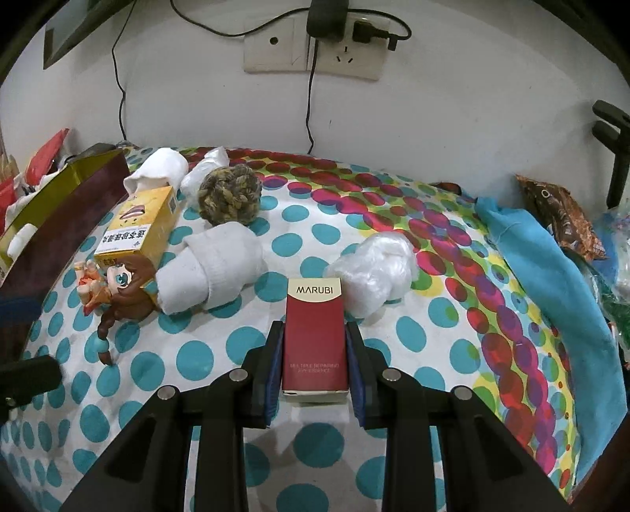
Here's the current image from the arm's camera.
How much distance lies between point (231, 410) and point (468, 268), point to point, in millimetres? 209
Judging by depth only, is point (302, 201) nearer to the viewer than point (468, 268)? No.
how far apart point (302, 201) and point (212, 239)
[millimetres] 115
How far does point (378, 76) lie from the point of view of this shot, in millimetres? 205
What is the distance between the camera and point (185, 123), in millimetres? 301
Give the depth of point (465, 294) relative to the camera. [millimetres] 165
